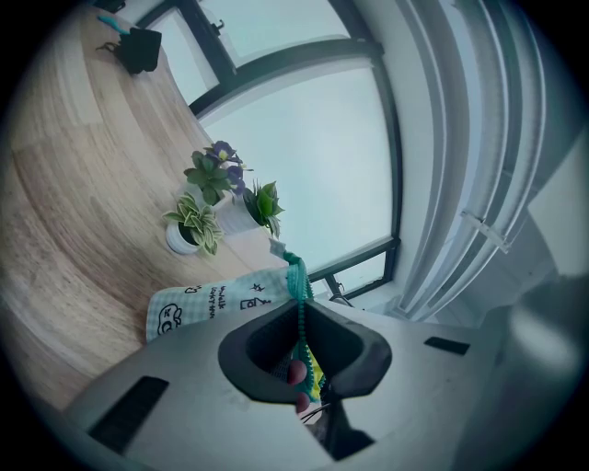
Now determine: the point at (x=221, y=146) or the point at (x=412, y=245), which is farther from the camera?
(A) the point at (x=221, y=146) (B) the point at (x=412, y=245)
B
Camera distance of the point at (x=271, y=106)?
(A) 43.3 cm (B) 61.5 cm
B
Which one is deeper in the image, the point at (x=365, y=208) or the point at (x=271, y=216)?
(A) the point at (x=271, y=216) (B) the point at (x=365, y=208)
B
